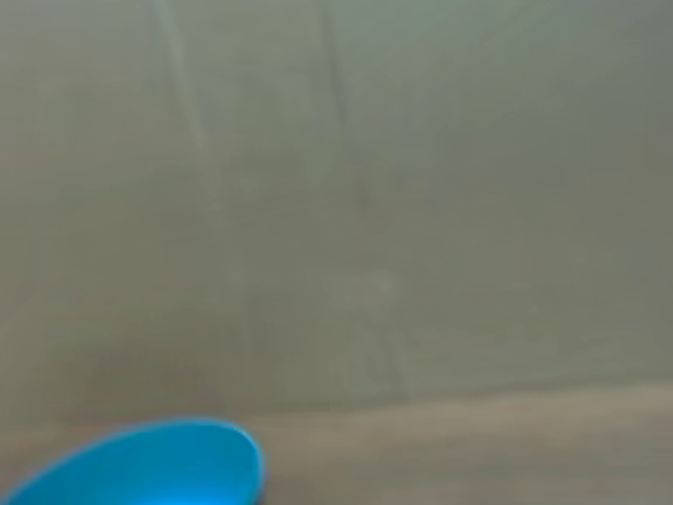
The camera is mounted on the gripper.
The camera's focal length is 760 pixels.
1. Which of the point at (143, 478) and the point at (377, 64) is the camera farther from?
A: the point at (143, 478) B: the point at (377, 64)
B
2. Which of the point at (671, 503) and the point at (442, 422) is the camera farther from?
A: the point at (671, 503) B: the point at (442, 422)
B
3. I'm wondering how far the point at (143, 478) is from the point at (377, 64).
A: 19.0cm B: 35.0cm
B
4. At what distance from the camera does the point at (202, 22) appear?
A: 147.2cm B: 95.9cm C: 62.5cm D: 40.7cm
C
